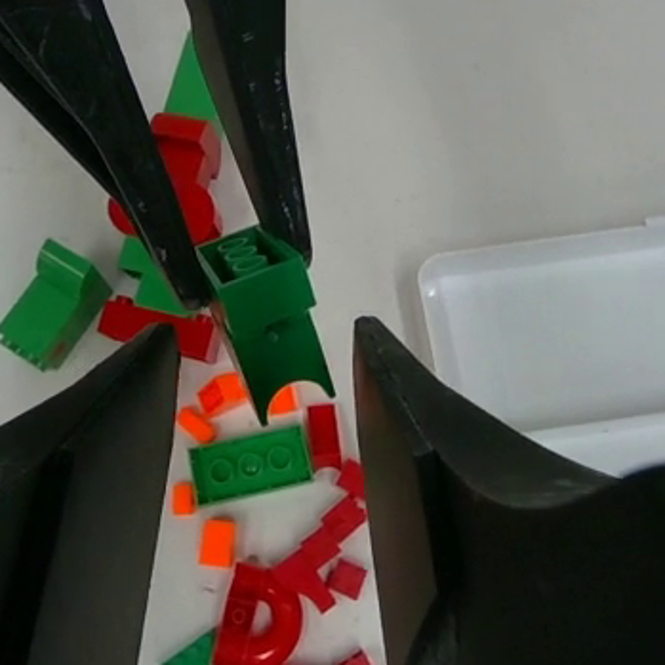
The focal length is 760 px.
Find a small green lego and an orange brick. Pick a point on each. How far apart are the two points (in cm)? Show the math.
Small green lego: at (65, 296), depth ≈ 42.1 cm
Orange brick: at (218, 549), depth ≈ 38.5 cm
Gap in the image plane ≈ 15.5 cm
Depth gap = 42.1 - 38.5 = 3.6 cm
Total distance = √(gap in the image plane² + depth gap²) = √(15.5² + 3.6²) = 15.9 cm
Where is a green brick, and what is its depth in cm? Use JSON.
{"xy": [187, 664], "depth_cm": 37.0}
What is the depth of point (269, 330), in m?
0.135
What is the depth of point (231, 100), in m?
0.140
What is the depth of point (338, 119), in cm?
49.8
